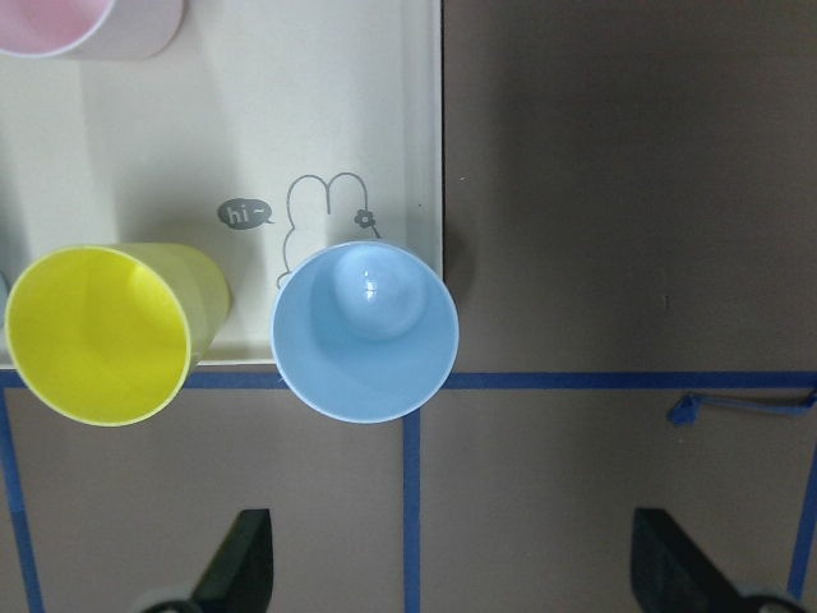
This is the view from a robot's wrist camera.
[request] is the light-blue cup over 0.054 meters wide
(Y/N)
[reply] Y.
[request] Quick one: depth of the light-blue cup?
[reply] About 0.320 meters.
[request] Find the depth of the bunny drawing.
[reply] About 0.311 meters.
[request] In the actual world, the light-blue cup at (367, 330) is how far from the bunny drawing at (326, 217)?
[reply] About 0.064 meters.
